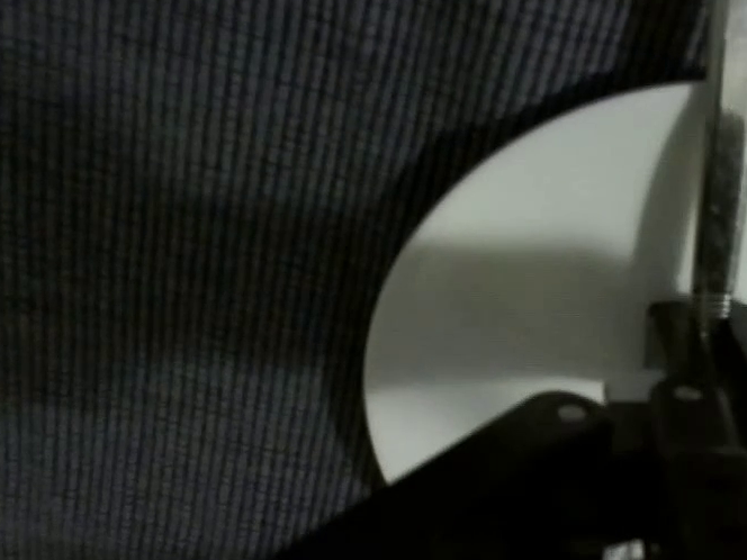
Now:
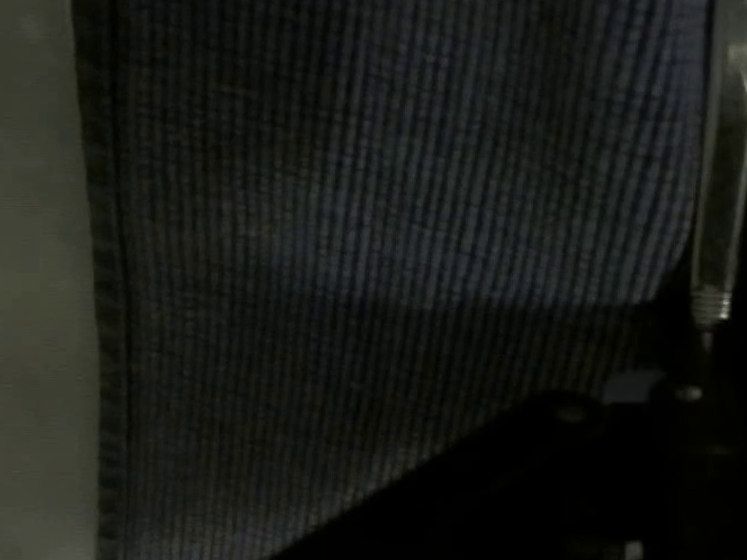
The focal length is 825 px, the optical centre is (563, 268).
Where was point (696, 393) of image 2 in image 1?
on the gripper
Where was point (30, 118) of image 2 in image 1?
out of view
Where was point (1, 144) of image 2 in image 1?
out of view
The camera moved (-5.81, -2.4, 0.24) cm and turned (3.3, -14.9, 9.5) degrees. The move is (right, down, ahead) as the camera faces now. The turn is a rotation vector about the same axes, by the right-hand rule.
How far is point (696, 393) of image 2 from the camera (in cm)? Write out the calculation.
Match in image 1: it moves with the camera, so can't triangulate
Depth ≈ 12.7 cm
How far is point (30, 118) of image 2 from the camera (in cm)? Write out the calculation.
Match in image 1: out of view, so can't triangulate
Depth ≈ 18.4 cm
